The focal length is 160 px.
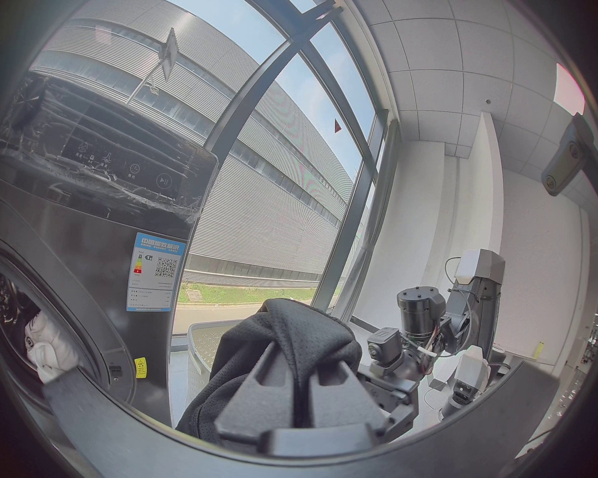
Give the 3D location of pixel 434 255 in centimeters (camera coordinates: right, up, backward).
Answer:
(160.9, -19.9, -155.9)

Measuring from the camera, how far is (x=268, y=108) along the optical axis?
0.668m

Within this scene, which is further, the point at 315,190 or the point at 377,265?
the point at 377,265

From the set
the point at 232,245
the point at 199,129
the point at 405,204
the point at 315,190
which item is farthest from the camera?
the point at 405,204

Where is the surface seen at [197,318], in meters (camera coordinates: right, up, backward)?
(-0.529, -0.422, -0.718)

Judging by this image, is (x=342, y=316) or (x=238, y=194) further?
(x=342, y=316)

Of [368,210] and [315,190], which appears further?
[368,210]

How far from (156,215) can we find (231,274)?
727 millimetres

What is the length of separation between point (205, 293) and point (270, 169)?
723 millimetres

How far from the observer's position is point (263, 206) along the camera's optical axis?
0.851 meters

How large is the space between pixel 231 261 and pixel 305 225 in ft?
1.843

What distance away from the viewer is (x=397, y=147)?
172.2 cm

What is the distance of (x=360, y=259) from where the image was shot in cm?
181.0

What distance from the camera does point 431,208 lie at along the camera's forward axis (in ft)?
5.102

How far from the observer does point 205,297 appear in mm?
732

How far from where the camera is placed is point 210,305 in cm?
76.2

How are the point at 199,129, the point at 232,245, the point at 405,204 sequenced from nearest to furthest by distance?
the point at 199,129, the point at 232,245, the point at 405,204

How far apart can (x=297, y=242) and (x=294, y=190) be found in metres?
0.367

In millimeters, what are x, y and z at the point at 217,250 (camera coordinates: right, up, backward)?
(-385, -60, -724)

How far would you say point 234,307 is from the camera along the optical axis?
34.82 inches

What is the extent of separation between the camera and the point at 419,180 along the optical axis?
1666mm

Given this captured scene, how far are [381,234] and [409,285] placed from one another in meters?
0.692

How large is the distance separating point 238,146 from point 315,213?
717 mm
